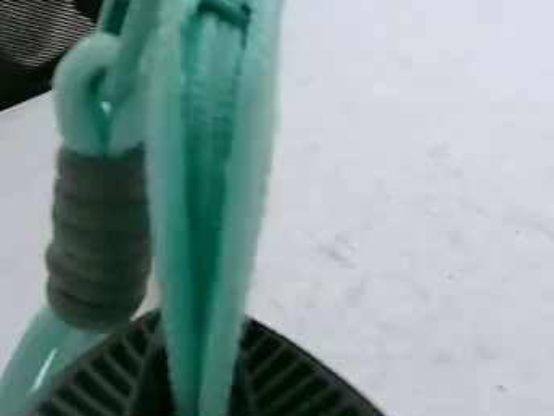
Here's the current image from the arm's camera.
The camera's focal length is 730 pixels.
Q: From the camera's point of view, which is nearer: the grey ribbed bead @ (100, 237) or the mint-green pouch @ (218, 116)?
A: The mint-green pouch
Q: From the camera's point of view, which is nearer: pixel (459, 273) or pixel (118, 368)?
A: Pixel (118, 368)
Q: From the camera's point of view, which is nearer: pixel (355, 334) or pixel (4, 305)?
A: Pixel (355, 334)
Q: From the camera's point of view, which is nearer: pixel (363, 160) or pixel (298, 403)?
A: Pixel (298, 403)
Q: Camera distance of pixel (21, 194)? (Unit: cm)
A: 39.6cm
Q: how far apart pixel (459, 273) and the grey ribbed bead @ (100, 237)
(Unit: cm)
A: 20.0cm
